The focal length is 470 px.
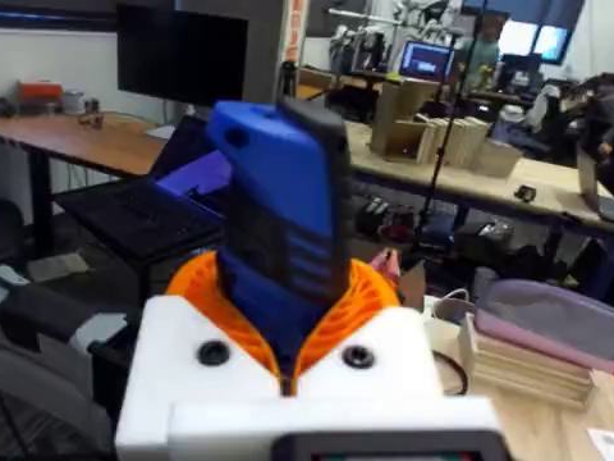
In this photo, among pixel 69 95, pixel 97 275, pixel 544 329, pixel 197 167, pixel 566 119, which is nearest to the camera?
pixel 544 329

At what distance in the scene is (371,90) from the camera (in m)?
3.370

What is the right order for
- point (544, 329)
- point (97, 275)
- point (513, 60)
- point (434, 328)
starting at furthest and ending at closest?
point (513, 60) → point (97, 275) → point (434, 328) → point (544, 329)

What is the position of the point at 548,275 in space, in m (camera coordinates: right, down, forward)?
(1.256, 0.237, 2.542)

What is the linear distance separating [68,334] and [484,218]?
113.91 inches

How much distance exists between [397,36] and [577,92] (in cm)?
218.8

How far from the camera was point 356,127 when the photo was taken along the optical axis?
2524mm

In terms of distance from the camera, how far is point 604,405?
0.795m

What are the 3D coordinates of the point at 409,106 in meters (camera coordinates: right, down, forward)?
(0.469, -0.568, 2.176)

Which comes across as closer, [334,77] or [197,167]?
[197,167]

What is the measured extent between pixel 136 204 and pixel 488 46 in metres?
4.626

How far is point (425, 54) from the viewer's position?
14.355ft

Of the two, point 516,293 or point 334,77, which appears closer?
point 516,293

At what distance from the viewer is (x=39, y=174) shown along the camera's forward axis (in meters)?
2.019

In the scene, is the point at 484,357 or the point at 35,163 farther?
the point at 35,163

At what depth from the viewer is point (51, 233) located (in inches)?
84.57

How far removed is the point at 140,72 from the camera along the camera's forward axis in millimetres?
1716

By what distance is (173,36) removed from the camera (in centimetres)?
161.8

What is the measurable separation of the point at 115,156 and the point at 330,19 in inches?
114.97

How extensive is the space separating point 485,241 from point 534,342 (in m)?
1.987

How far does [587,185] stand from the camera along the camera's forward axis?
88.59 inches

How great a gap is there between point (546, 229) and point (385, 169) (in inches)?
50.93

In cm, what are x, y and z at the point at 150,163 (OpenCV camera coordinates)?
(-49.3, -21.1, 143.8)
